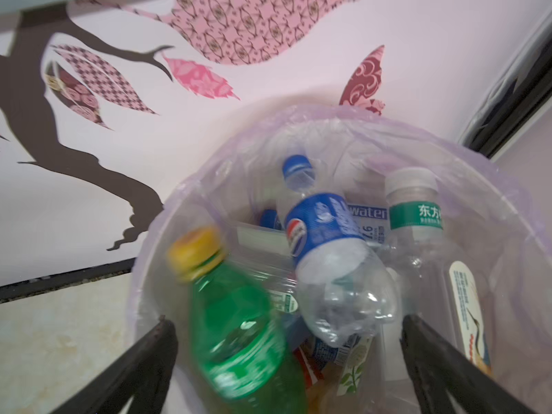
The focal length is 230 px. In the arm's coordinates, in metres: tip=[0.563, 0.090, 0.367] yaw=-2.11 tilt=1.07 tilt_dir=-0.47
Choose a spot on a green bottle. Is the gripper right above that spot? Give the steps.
Green bottle: at (241, 352)
Spot straight below the gripper: (306, 353)
Gap right in the picture: about -0.031 m
Gap up in the picture: about -0.005 m
Picture right, in the arm's axes = (cos(yaw), sin(yaw)) = (cos(-2.11), sin(-2.11)) = (-0.513, -0.858)
Picture up, in the arm's axes = (-sin(yaw), cos(yaw)) = (0.858, -0.513)
Move = gap right * picture right + gap up * picture up = -0.031 * (-0.513, -0.858) + (-0.005) * (0.858, -0.513) = (0.012, 0.029) m
Target = tip + move = (0.563, 0.090) + (0.012, 0.029) = (0.575, 0.119) m
Length of the move = sqrt(0.012^2 + 0.029^2) = 0.031 m
Lined up (within 0.02 m)? 0.031 >= 0.02, so no
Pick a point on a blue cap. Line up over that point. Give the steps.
Blue cap: at (296, 163)
Spot straight below the gripper: (306, 353)
Gap right in the picture: about 0.003 m
Gap up in the picture: about 0.146 m
Picture right, in the arm's axes = (cos(yaw), sin(yaw)) = (cos(-2.11), sin(-2.11)) = (-0.513, -0.858)
Picture up, in the arm's axes = (-sin(yaw), cos(yaw)) = (0.858, -0.513)
Move = gap right * picture right + gap up * picture up = 0.003 * (-0.513, -0.858) + 0.146 * (0.858, -0.513) = (0.124, -0.077) m
Target = tip + move = (0.563, 0.090) + (0.124, -0.077) = (0.687, 0.013) m
Length of the move = sqrt(0.124^2 + (-0.077)^2) = 0.146 m
Lined up before the move (within 0.02 m)? 0.146 >= 0.02, so no
